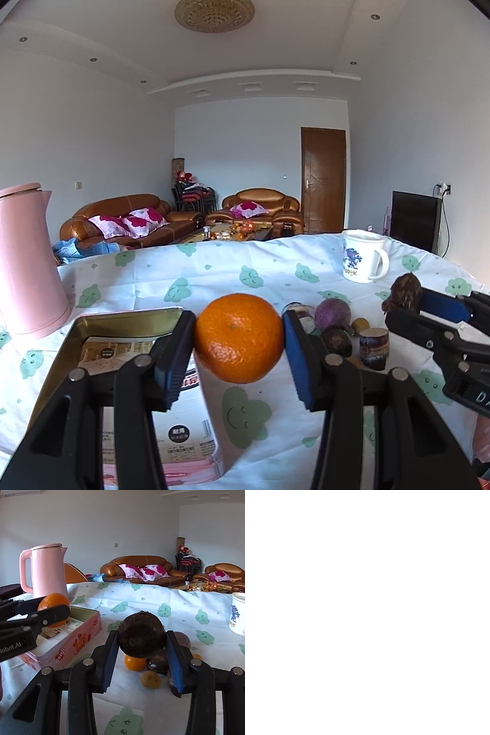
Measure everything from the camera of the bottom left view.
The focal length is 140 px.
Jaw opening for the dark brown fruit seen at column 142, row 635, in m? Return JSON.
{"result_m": 0.04}
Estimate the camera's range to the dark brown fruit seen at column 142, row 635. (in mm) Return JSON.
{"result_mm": 110}
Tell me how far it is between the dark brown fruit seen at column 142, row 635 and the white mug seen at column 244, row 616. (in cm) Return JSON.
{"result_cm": 32}
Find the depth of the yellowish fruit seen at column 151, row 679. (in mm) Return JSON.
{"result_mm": 177}
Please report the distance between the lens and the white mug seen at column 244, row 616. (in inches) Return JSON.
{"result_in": 11}
